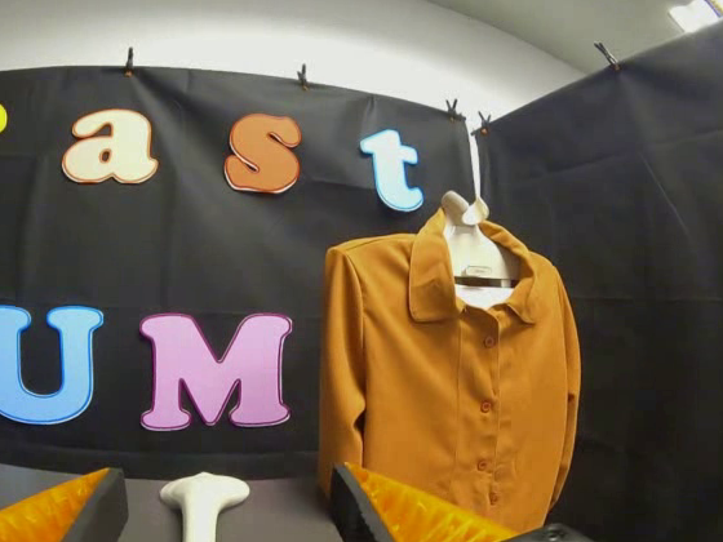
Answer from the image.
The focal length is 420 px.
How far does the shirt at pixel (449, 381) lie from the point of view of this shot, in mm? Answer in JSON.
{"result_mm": 528}
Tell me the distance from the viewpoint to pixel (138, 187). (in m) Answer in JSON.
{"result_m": 0.903}
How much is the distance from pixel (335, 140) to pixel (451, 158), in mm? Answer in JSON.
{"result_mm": 477}
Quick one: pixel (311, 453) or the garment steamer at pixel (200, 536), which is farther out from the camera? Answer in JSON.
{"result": "pixel (311, 453)"}
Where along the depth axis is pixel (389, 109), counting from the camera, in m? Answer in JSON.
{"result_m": 1.380}
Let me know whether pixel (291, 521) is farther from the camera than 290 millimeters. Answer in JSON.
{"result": true}
